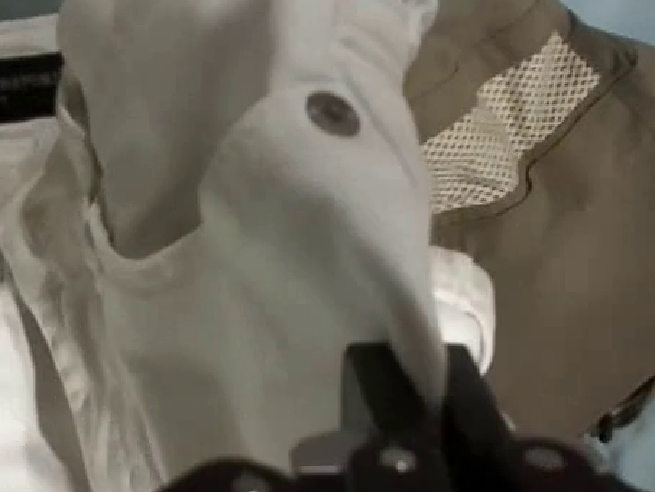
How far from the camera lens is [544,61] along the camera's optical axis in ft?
1.388

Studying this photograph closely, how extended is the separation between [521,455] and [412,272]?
0.119ft

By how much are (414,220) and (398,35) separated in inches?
1.45

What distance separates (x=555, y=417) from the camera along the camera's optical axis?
1.459ft

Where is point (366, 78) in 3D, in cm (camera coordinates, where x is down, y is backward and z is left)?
(-2.7, -17.4, -0.6)

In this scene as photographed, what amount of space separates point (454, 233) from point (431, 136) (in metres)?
0.038

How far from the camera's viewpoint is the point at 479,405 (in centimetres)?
14.9

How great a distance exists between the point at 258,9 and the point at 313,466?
0.257 feet

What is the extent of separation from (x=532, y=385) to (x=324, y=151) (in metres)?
0.297

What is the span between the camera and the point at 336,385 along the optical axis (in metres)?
0.173

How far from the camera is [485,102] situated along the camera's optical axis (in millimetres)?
414

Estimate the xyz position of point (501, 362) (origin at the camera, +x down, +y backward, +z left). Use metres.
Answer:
(0.047, -0.434, -0.069)

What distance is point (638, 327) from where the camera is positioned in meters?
0.455

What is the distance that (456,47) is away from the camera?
1.336 feet

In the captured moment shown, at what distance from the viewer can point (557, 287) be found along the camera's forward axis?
0.438 metres

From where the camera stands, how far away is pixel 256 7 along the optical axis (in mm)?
175

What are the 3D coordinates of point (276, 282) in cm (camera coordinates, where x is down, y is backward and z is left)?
(0.6, -17.5, 0.9)
